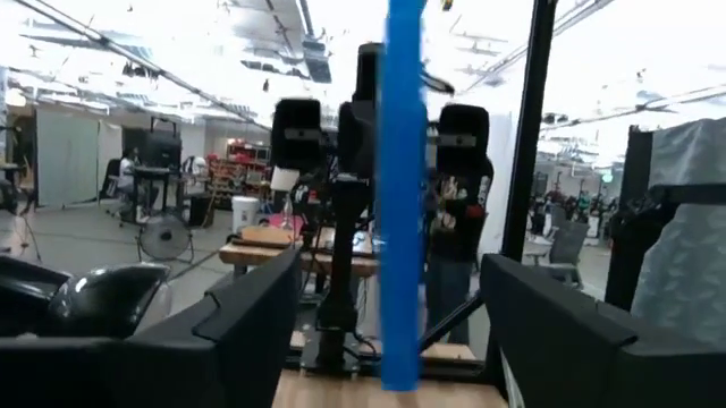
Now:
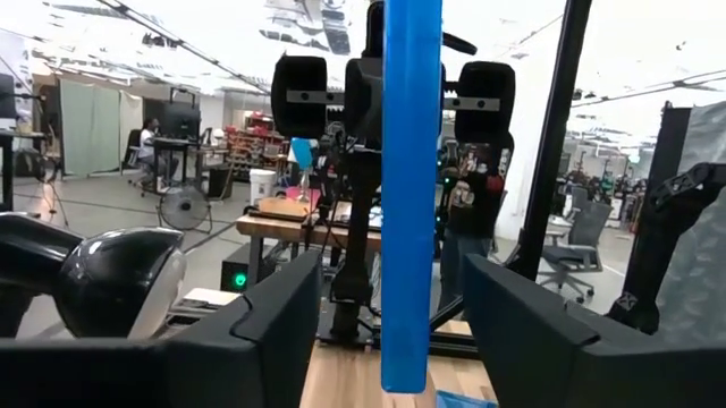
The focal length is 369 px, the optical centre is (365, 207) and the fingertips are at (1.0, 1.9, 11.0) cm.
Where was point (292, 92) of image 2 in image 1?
[289, 130]
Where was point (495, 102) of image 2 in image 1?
[471, 139]
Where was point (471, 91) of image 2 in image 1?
[450, 129]
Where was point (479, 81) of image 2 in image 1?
[457, 121]
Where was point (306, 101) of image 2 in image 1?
[302, 138]
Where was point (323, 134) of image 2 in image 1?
[316, 166]
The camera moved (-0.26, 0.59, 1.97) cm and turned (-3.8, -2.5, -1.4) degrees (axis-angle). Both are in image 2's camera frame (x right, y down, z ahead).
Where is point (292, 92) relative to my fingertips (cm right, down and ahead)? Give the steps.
Same point in image 1: (289, 130)
Lens distortion: small, but there's too little parallax to triangulate reliably
Depth by eye ≈ 29.5 cm
Right of the camera = (x − centre x) × depth ÷ focal length = (292 − 365) × 29.5 ÷ 369 = -5.8 cm
Down from the camera = (y − centre y) × depth ÷ focal length = (92 − 207) × 29.5 ÷ 369 = -9.2 cm
Offset = (right, down, depth) − fingertips = (-5.8, -9.2, 29.5) − (1.0, 1.9, 11.0) = (-6.8, -11.1, 18.5) cm
Is that point where the fingertips would close? no
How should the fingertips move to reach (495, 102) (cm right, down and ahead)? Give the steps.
Same point in image 1: (471, 139)
Lens distortion: small
With the camera's turn undone = (471, 139) rotated by (3.8, 2.5, 1.4) degrees = (492, 115)
Parallax in y = 115 − 102 = 13 px
Pixels from centre = 115 − 207 = -92 px
Depth = (focal length × move down − pixels from centre × move ahead) ÷ parallax = (369 × 0.59 − (-92) × 1.97) ÷ 13 = (217.71 − (-181.24)) ÷ 13 = 398.95 ÷ 13 = 30.7 cm
Right of the camera = (x − centre x) × depth ÷ focal length = (495 − 365) × 30.7 ÷ 369 = 10.8 cm
Down from the camera = (y − centre y) × depth ÷ focal length = (102 − 207) × 30.7 ÷ 369 = -8.7 cm
Offset = (right, down, depth) − fingertips = (10.8, -8.7, 30.7) − (1.0, 1.9, 11.0) = (9.8, -10.6, 19.7) cm
Is that point where the fingertips would close? no
